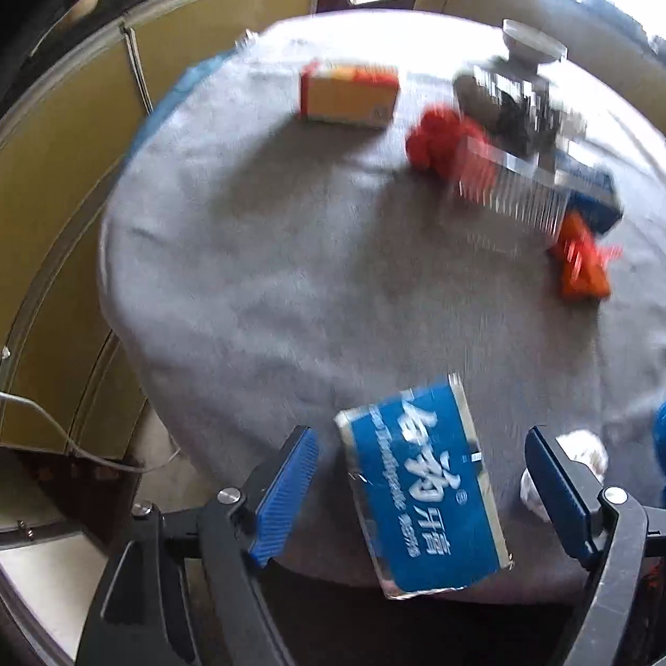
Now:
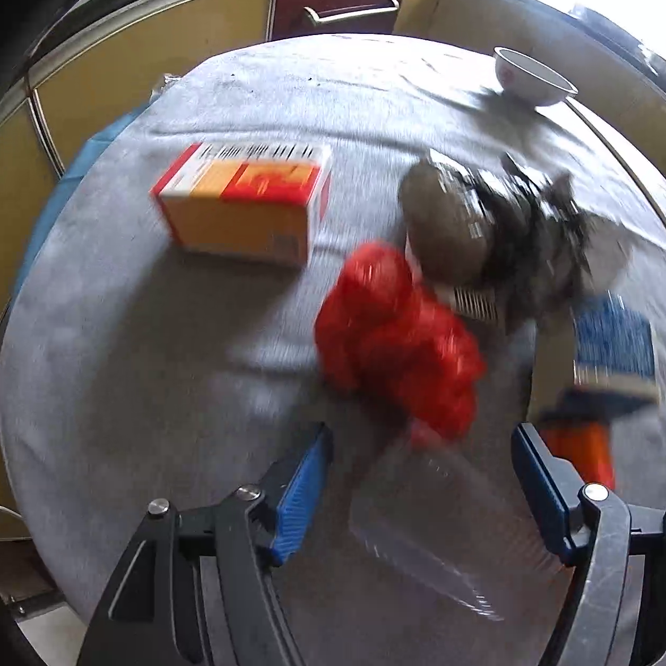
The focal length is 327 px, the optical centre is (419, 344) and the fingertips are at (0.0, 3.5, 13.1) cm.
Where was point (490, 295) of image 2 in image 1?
[501, 138]
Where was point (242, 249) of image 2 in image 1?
[350, 116]
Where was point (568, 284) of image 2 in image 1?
[548, 137]
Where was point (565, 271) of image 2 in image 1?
[546, 132]
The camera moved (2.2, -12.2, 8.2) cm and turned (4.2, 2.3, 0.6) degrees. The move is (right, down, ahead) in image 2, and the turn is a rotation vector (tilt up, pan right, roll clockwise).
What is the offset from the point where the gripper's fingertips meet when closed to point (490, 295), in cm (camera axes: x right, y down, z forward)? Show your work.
Match in image 1: (501, 138)
Lens distortion: too large to triangulate
Depth by eye ≈ 14.2 cm
Right of the camera = (x - centre x) · depth / focal length = (490 - 419) · 14.2 / 327 = 3.1 cm
Down from the camera = (y - centre y) · depth / focal length = (295 - 344) · 14.2 / 327 = -2.1 cm
From the fingertips = (right, down, depth) - fingertips = (3.1, -2.1, 14.2) - (0.0, 3.5, 13.1) = (3.1, -5.6, 1.1) cm
Between the fingers? no
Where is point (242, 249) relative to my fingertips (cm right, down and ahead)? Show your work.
Match in image 1: (350, 116)
Lens distortion: too large to triangulate
Depth by eye ≈ 14.2 cm
Right of the camera ≈ -8.9 cm
Down from the camera ≈ -4.8 cm
From the fingertips = (right, down, depth) - fingertips = (-8.9, -4.8, 14.2) - (0.0, 3.5, 13.1) = (-8.9, -8.3, 1.1) cm
Between the fingers? no
